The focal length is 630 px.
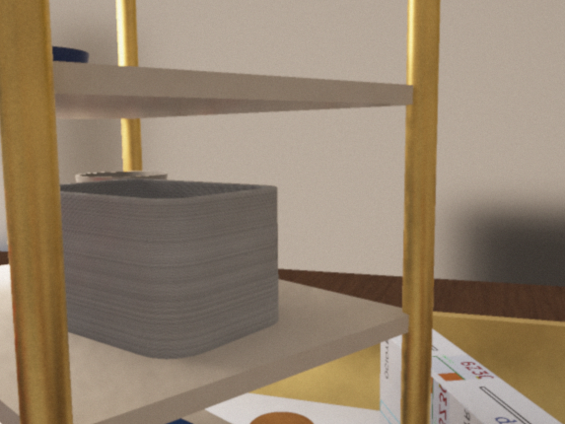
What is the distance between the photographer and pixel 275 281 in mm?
379

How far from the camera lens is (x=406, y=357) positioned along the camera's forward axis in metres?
0.41

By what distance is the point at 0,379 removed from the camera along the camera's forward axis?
0.29 meters

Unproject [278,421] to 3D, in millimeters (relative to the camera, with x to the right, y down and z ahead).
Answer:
(-5, 230, 692)

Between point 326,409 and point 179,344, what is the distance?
0.67 metres

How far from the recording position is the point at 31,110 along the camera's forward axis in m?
0.21

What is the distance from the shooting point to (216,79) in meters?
0.28

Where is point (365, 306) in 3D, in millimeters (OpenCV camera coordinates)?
(55, 62, 420)

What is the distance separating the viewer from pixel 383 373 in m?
0.70

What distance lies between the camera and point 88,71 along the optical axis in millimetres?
236

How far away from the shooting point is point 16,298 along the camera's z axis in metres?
0.22

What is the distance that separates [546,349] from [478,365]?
1.012ft
